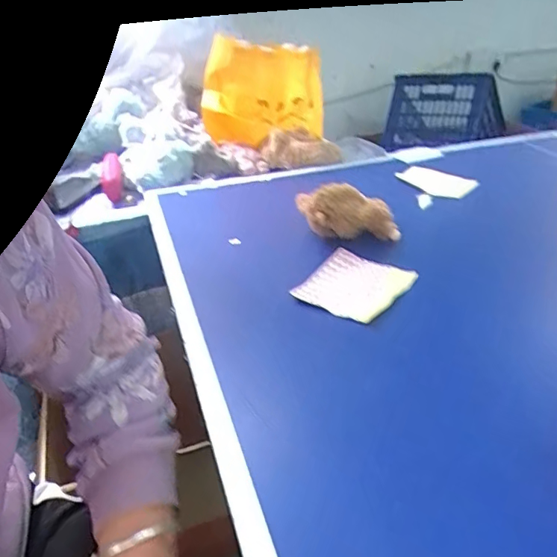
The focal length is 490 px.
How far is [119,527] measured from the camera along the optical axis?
34.5 cm

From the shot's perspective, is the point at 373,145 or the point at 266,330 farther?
the point at 373,145

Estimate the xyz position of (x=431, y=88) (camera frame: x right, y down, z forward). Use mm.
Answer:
(442, -550, 1418)

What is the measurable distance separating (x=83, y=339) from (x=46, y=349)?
3.3 cm

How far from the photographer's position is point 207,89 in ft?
3.073

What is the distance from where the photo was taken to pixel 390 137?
1.510 meters

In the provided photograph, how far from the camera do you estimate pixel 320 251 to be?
0.602 meters

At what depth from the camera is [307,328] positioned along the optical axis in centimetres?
51.0

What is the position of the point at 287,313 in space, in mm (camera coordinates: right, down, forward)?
(10, 38, 524)

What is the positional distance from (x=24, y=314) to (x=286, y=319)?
0.964 ft

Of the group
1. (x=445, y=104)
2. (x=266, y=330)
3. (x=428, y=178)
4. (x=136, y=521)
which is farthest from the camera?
(x=445, y=104)

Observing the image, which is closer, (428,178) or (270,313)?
(270,313)

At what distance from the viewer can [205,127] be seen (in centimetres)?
96.2

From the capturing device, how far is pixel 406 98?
1525 millimetres

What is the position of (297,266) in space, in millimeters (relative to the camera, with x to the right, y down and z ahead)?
(23, -15, 582)

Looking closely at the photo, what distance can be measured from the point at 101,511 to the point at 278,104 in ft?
2.388

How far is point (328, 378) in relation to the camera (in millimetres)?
489

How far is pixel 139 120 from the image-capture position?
0.996 metres

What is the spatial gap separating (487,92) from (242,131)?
917 mm

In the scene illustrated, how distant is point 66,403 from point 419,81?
1.328 meters

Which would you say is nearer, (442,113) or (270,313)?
(270,313)

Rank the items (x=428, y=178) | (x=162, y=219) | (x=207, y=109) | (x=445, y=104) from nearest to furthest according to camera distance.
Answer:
(x=162, y=219)
(x=428, y=178)
(x=207, y=109)
(x=445, y=104)

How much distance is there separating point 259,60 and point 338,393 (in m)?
0.609
